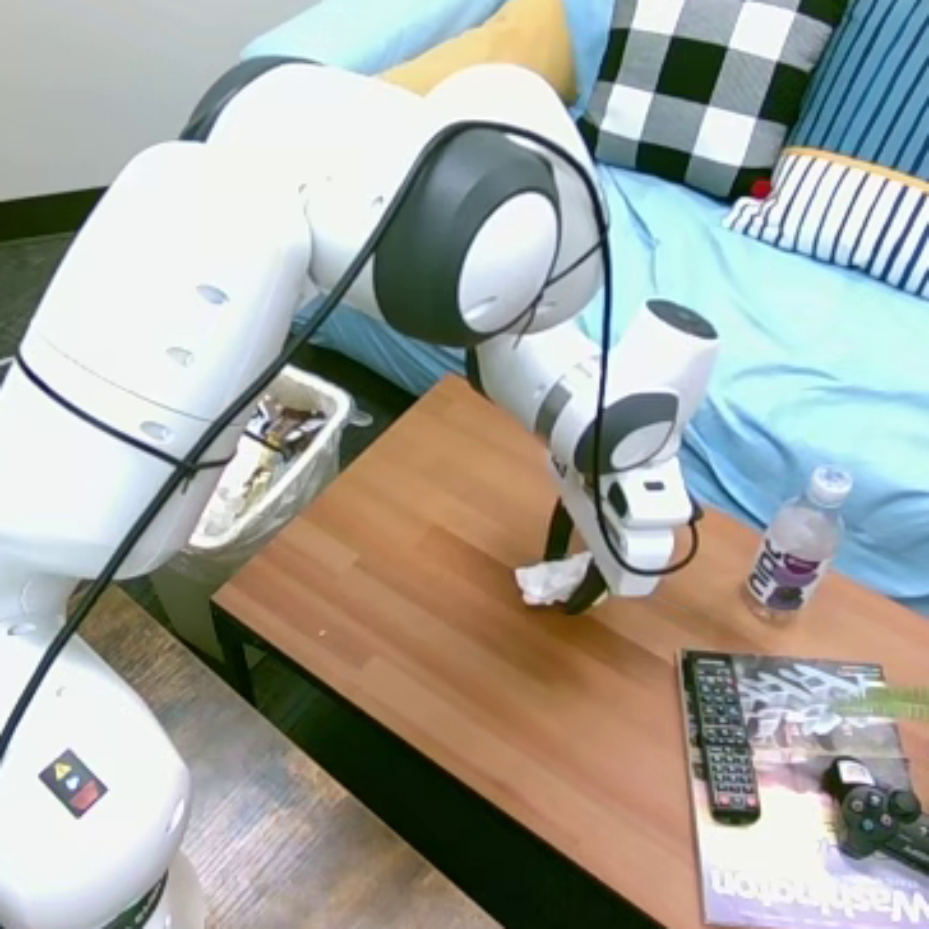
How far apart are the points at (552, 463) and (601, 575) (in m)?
0.14
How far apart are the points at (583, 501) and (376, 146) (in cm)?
60.1
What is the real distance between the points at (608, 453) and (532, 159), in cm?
39.4
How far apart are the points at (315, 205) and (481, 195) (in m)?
0.08
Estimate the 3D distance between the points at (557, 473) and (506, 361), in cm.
23.1
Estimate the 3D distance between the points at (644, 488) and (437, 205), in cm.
52.8
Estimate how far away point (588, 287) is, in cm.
61.5
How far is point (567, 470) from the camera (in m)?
1.01
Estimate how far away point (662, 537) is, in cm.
89.0
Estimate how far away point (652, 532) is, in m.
0.89
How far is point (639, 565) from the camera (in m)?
0.89
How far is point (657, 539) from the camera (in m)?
0.89
